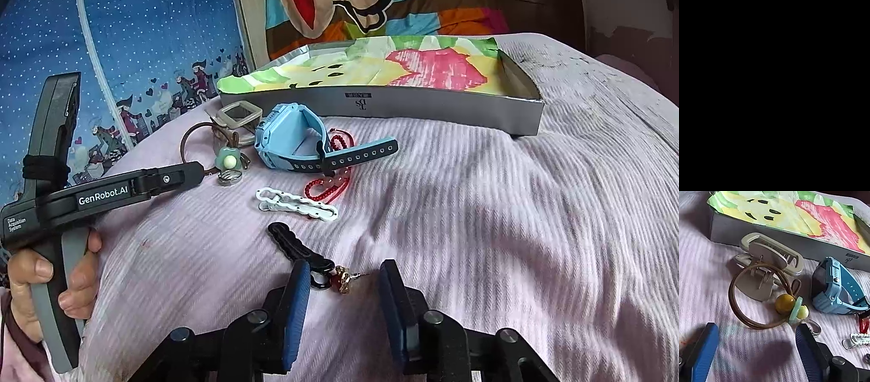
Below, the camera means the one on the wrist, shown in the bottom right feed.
[request] Which is at a greater distance from the camera, the surface at 811,328 or the surface at 812,369?
[reply] the surface at 811,328
[request] How far does the camera sit from the surface at 720,288? Report lengths in centimetres. Roughly is fine.
[reply] ~13 cm
[request] I need the actual distance from the surface at 742,192 to the surface at 727,316, not the on-screen one. Report lengths in centimetres. Roughly is fine.
[reply] ~30 cm
[request] quick q: the surface at 757,331 farther from cam than the surface at 742,192? Reply YES or NO.
[reply] NO
[request] Need to know how much deeper the surface at 740,261 is than the surface at 727,316. Report lengths in centimetres. Roughly is fine.
[reply] ~4 cm
